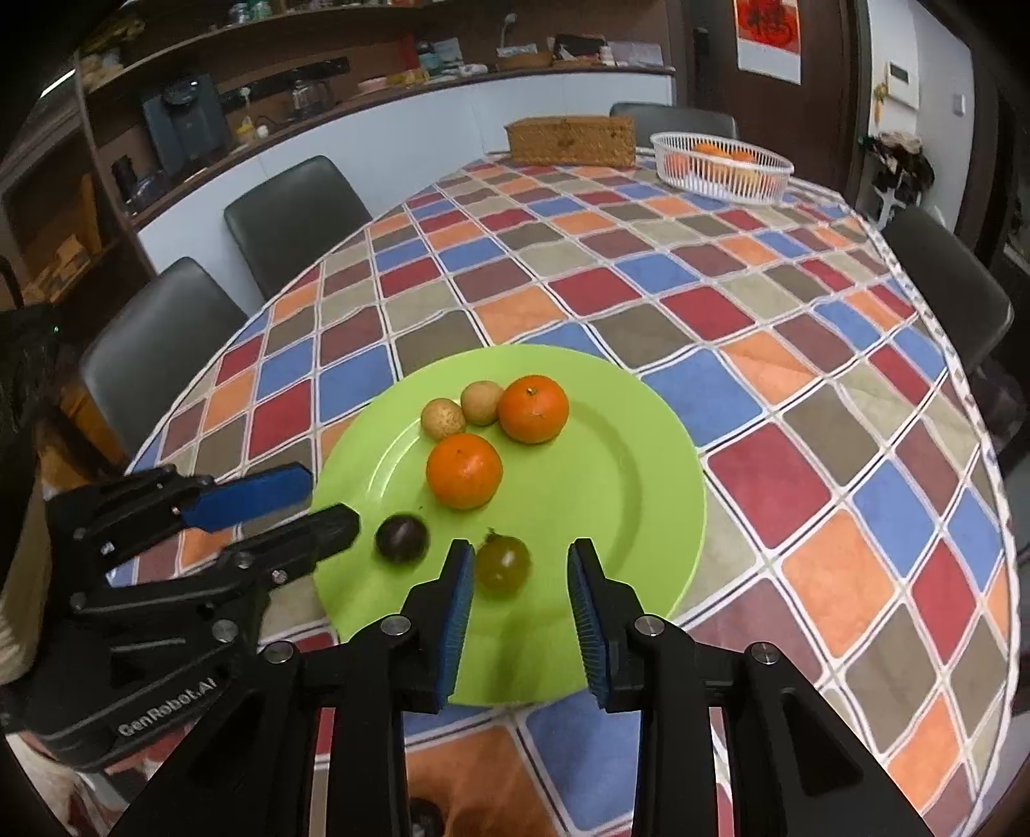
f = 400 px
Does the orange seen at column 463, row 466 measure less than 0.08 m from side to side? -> yes
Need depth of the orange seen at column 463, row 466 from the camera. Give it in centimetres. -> approx. 20.0 cm
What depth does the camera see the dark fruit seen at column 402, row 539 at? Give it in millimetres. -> approx. 190 mm
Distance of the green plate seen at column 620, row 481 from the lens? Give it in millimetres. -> approx. 215 mm
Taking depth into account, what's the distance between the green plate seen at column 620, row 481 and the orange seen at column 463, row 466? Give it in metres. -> approx. 0.086 m
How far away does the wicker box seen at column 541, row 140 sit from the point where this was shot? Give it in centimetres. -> approx. 62.7 cm
